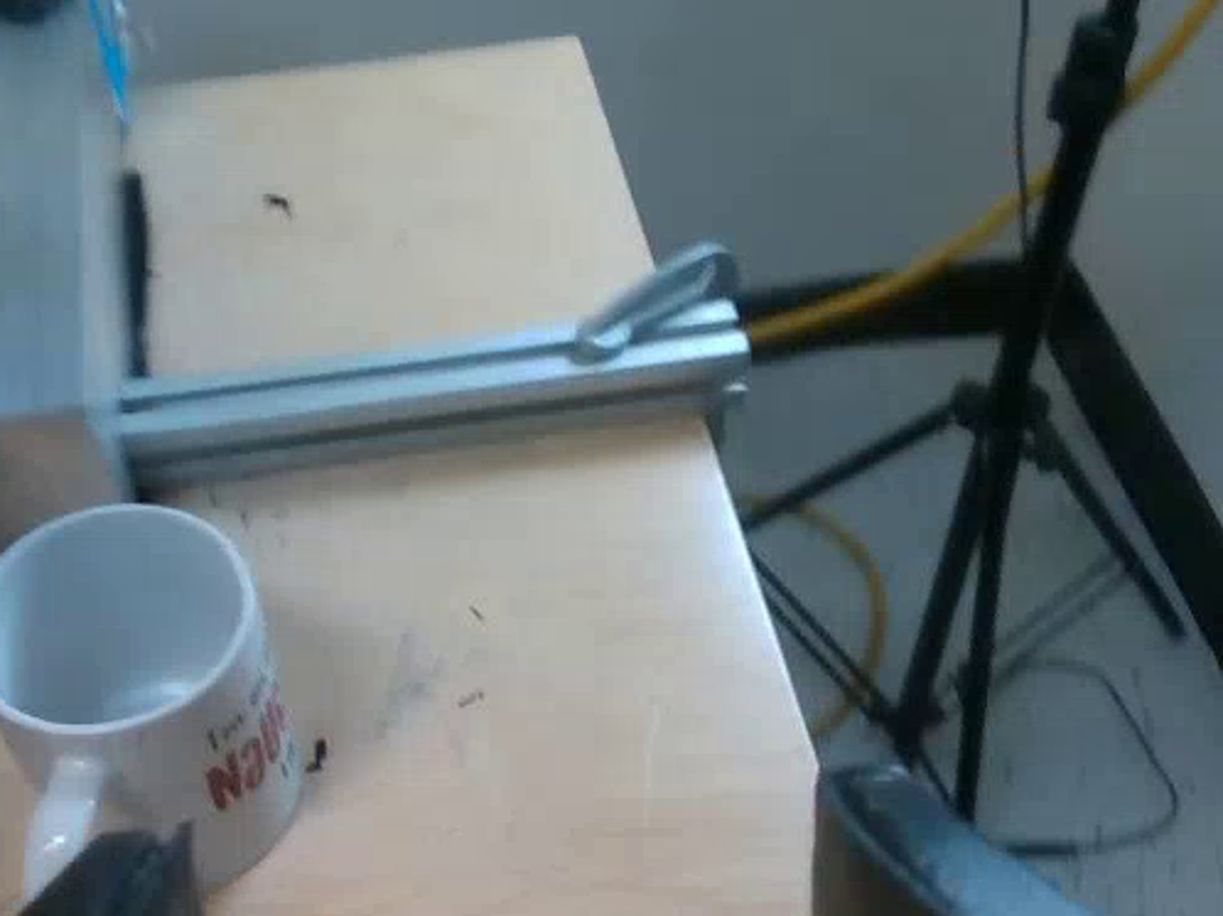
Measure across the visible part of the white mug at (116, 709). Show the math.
Actual size ≈ 7.7 cm
Endpoints: (6, 740), (273, 665)
Apparent size = sqrt((273 - 6)^2 + (740 - 665)^2) = 277 px
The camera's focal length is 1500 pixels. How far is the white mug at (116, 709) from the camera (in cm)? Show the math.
Depth = focal length * actual size / apparent size = 1500 * 7.7 / 277 = 41.7 cm
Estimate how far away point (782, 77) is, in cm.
145.2
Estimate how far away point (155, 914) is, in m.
0.110
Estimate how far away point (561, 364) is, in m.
0.572
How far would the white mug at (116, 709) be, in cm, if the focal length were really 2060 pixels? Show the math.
Depth = focal length * actual size / apparent size = 2060 * 7.7 / 277 = 57.3 cm
